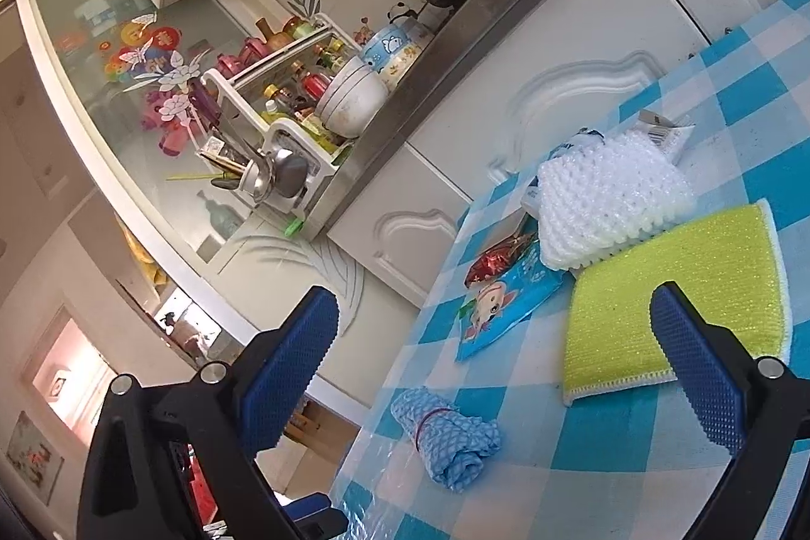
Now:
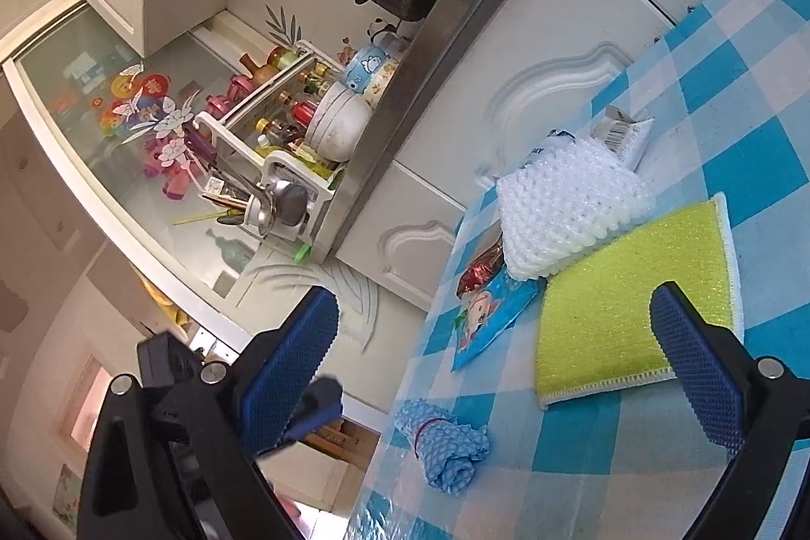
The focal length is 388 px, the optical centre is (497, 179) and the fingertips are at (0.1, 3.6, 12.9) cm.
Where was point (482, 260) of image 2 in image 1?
[497, 250]
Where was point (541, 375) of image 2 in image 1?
[572, 367]
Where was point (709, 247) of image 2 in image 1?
[759, 245]
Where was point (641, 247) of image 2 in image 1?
[688, 243]
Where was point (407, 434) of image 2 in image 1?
[406, 423]
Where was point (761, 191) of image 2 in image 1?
[802, 200]
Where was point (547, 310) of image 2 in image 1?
[578, 302]
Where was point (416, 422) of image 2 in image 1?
[419, 411]
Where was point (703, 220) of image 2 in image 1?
[751, 221]
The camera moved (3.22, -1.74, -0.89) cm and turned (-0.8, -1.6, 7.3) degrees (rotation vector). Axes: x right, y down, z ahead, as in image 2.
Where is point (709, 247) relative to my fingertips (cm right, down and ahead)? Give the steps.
Match in image 1: (759, 245)
Lens distortion: too large to triangulate
Estimated depth ≈ 14.9 cm
Right of the camera ≈ 9.2 cm
Down from the camera ≈ 2.9 cm
Offset = (right, down, depth) - fingertips = (9.2, 2.9, 14.9) - (0.1, 3.6, 12.9) = (9.1, -0.7, 2.0) cm
Between the fingers? no
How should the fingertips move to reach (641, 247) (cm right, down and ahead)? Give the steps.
Match in image 1: (688, 243)
Lens distortion: too large to triangulate
Estimated depth ≈ 18.4 cm
Right of the camera ≈ 7.2 cm
Down from the camera ≈ 3.4 cm
Offset = (right, down, depth) - fingertips = (7.2, 3.4, 18.4) - (0.1, 3.6, 12.9) = (7.1, -0.2, 5.5) cm
Between the fingers? no
